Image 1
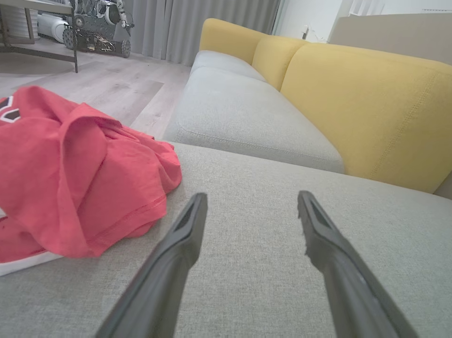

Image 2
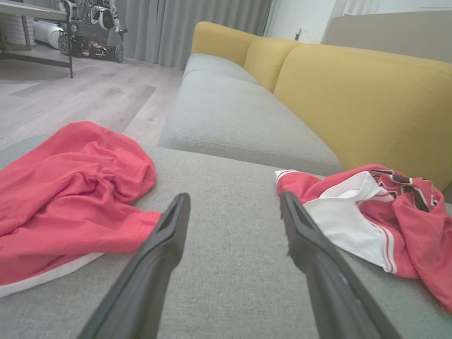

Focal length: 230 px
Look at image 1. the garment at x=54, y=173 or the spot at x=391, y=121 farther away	spot at x=391, y=121
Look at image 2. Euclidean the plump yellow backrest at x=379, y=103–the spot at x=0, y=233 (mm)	837
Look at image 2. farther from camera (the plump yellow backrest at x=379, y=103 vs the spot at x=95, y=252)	plump yellow backrest at x=379, y=103
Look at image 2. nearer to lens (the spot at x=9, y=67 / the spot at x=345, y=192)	spot at x=345, y=192
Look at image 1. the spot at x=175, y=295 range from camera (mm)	69
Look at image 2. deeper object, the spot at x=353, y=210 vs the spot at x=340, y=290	spot at x=353, y=210
